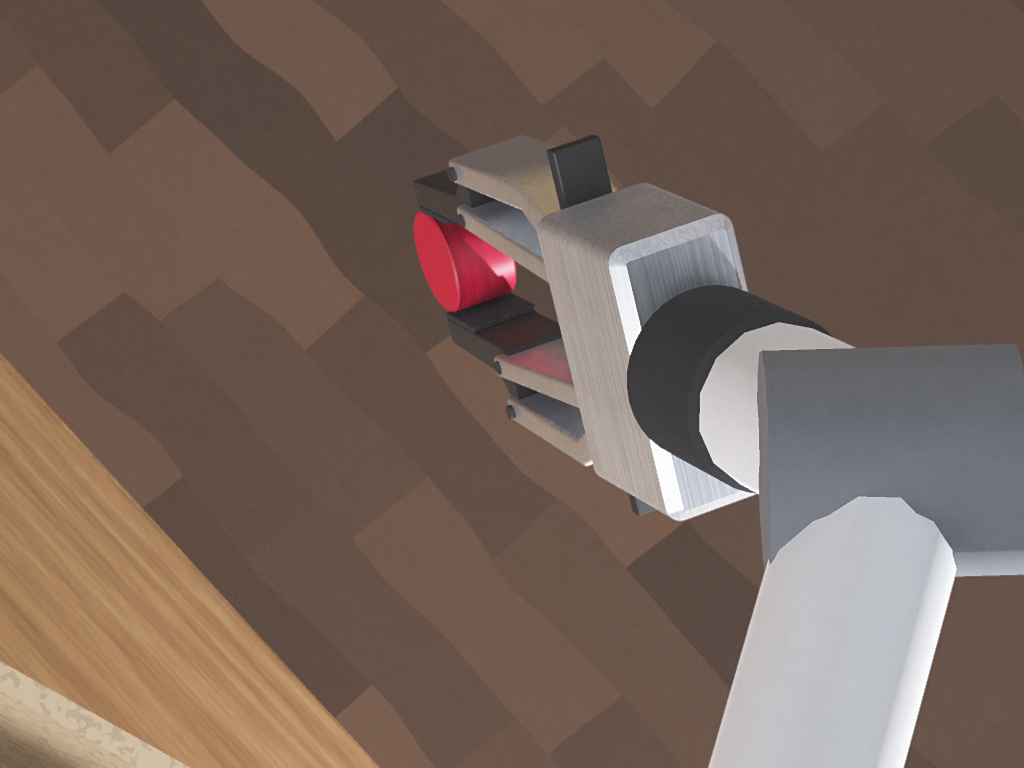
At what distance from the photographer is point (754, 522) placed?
2.56m

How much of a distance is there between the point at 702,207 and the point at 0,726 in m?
0.43

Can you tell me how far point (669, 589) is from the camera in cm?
254.5

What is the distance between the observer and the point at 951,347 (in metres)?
1.13

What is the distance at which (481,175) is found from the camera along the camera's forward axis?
1.33 meters

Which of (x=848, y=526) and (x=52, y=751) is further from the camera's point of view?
(x=52, y=751)

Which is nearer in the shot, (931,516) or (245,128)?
(931,516)

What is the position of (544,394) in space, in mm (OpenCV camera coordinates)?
(10, 3, 1379)

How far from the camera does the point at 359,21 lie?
2639mm

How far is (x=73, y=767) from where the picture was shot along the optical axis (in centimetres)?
156.1

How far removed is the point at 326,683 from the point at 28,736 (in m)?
0.99

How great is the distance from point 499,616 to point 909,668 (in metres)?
1.44

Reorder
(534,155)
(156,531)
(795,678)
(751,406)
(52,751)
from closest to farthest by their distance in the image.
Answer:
(795,678) < (751,406) < (534,155) < (52,751) < (156,531)

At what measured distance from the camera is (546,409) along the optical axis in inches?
53.74

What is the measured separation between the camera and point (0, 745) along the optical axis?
5.323ft

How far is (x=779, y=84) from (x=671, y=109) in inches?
2.59

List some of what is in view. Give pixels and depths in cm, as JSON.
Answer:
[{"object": "cylinder", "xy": [461, 264], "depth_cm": 140.2}]

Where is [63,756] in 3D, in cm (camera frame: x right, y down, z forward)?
(-15.6, 13.0, 154.6)
